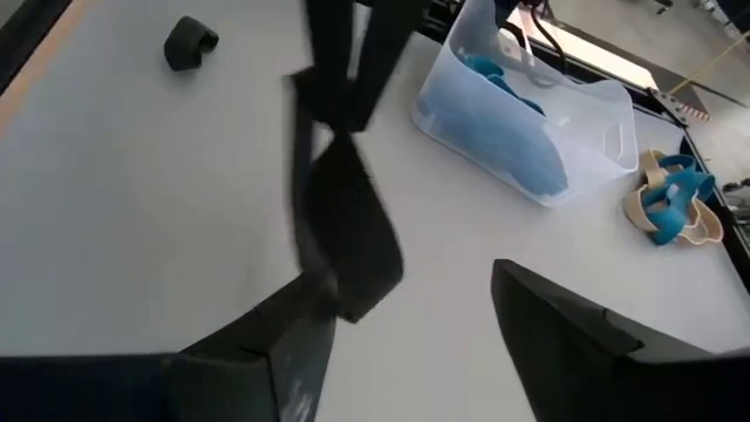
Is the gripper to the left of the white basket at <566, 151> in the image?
Yes.
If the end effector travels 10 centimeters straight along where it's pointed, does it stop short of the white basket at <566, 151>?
Yes.
